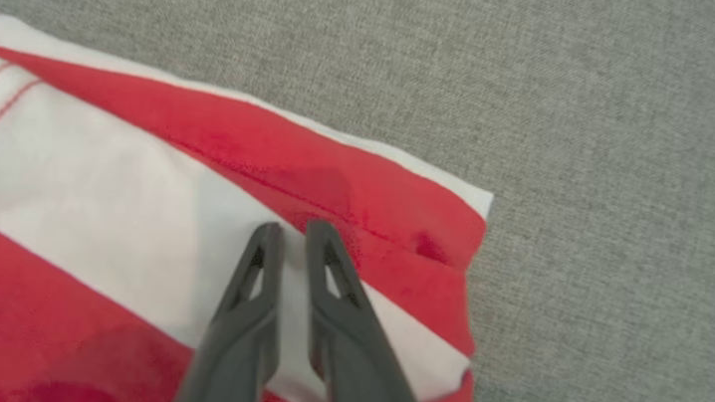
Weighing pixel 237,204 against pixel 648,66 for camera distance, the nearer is pixel 237,204.
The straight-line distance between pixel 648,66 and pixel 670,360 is 9.3 cm.
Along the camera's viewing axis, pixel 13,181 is 8.8 cm out.
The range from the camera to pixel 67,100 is 9.1 cm.
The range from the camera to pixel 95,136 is 9.2 cm.
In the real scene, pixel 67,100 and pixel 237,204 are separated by 4.1 cm, point to point.
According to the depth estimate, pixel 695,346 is 17.1 cm from the camera.
